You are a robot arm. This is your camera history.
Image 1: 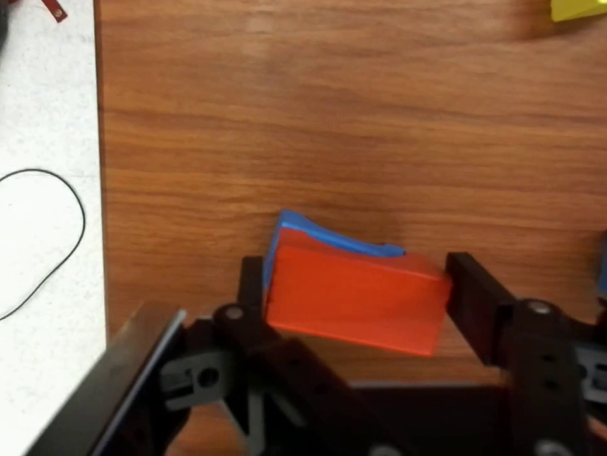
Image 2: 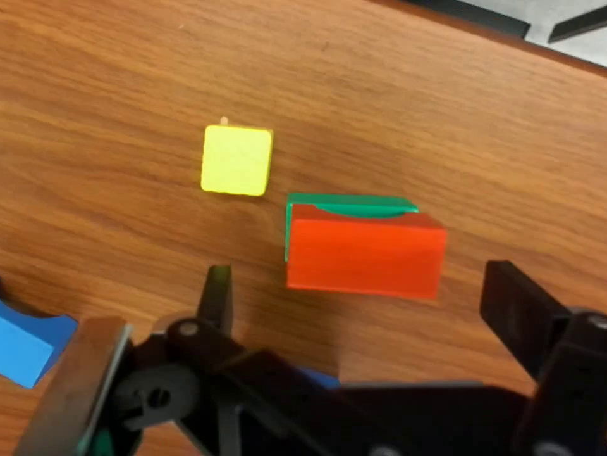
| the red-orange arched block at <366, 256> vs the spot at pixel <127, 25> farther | the spot at pixel <127, 25> |
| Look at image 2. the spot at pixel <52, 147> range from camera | 0.230 m |
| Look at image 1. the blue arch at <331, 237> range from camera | 0.180 m |
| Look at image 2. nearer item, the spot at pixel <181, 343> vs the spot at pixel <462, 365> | the spot at pixel <181, 343> |
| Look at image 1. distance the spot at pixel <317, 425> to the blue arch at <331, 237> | 0.110 m |
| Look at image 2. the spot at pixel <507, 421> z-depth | 0.087 m |
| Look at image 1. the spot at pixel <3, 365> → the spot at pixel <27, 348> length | 0.080 m |
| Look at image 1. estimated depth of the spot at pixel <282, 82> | 0.201 m |
